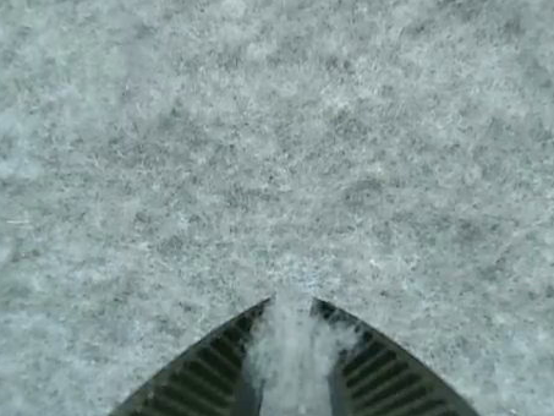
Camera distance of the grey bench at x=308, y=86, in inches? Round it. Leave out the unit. 6
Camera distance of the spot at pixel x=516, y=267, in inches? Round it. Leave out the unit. 5
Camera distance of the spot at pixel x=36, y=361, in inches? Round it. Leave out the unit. 6
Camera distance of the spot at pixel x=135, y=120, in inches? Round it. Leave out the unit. 6
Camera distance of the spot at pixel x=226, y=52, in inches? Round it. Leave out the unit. 6
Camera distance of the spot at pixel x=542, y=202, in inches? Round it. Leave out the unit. 5
